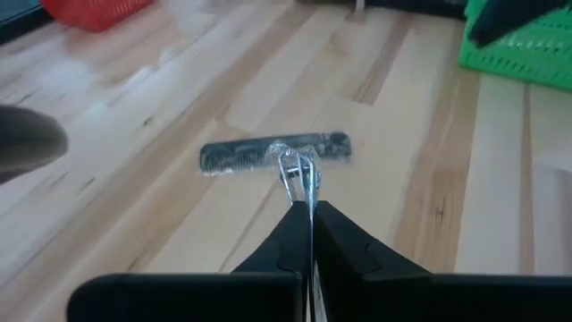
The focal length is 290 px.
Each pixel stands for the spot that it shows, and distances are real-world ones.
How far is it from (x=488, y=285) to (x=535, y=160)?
26.6cm

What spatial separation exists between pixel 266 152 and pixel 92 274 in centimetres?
15.0

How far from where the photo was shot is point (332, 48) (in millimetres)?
352

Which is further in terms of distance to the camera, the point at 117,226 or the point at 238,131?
the point at 238,131

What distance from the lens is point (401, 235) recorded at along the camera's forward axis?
196 mm

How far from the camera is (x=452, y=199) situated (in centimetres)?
21.2

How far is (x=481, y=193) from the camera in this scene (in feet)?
0.704

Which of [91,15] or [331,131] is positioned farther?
[91,15]

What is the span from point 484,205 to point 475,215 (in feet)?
0.043

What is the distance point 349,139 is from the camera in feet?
0.835

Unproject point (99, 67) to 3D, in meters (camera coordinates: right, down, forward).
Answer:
(-0.229, -0.117, 0.348)

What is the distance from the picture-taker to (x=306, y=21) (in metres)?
0.400

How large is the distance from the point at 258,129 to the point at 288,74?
3.55 inches

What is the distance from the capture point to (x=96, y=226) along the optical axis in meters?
0.209

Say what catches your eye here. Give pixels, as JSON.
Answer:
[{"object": "clear packet", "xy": [299, 179]}]

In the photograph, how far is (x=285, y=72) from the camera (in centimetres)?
32.5

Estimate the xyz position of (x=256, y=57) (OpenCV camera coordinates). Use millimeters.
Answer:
(-37, -127, 347)

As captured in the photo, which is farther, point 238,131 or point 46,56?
point 46,56
